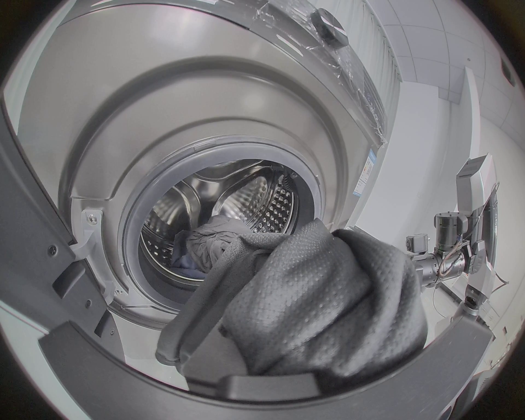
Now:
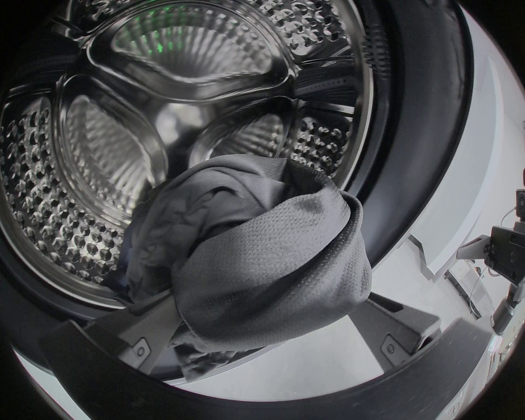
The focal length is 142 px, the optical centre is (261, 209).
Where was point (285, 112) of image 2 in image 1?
[269, 175]
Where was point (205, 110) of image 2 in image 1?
[222, 183]
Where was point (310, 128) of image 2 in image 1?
[282, 185]
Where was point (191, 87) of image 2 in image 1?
[215, 170]
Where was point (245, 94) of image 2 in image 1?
[243, 170]
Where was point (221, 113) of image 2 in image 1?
[231, 183]
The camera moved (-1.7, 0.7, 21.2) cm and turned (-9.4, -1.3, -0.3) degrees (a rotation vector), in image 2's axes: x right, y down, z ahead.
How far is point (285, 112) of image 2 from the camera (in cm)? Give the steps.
Match in image 1: (269, 175)
Lens distortion: too large to triangulate
Estimated depth ≈ 27.6 cm
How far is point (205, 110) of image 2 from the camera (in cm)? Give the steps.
Match in image 1: (222, 183)
Lens distortion: too large to triangulate
Estimated depth ≈ 18.9 cm
